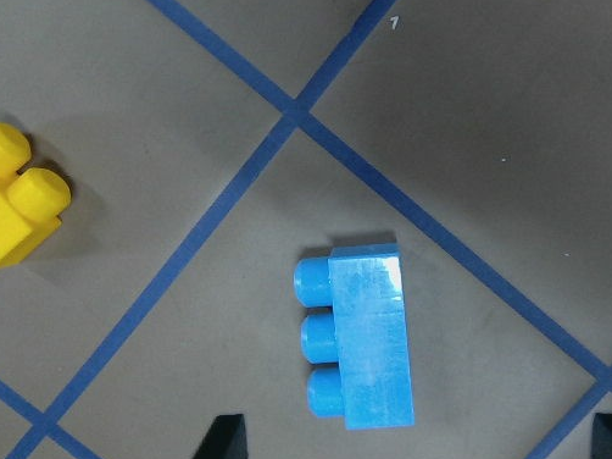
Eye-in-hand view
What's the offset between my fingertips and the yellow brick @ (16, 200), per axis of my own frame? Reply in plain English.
Looks like 0.201 m to the left, 0.053 m up and 0.137 m forward.
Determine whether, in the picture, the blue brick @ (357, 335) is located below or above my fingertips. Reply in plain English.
The blue brick @ (357, 335) appears above the fingertips in the picture.
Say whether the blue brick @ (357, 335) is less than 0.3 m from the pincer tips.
yes
